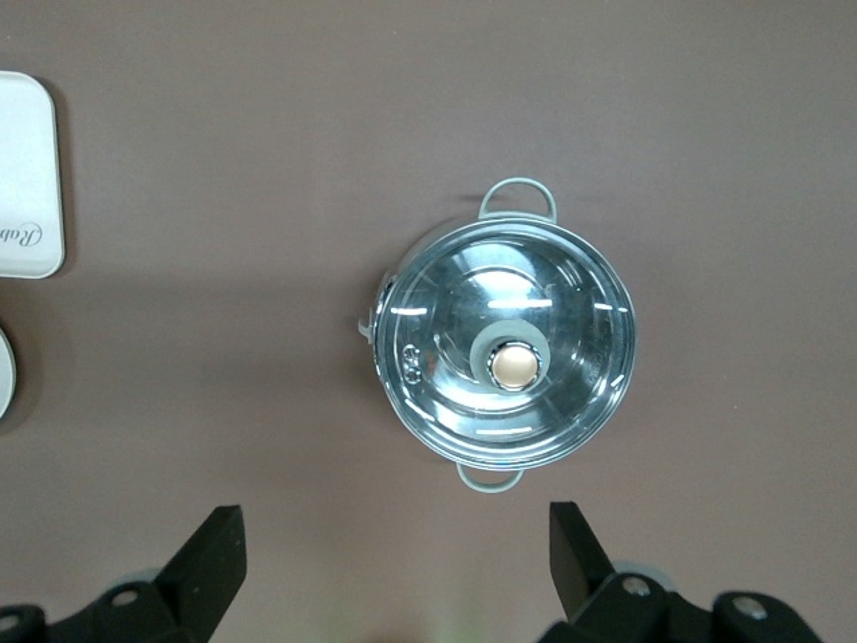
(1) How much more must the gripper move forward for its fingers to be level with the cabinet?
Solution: not found
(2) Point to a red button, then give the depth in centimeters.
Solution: no red button in view
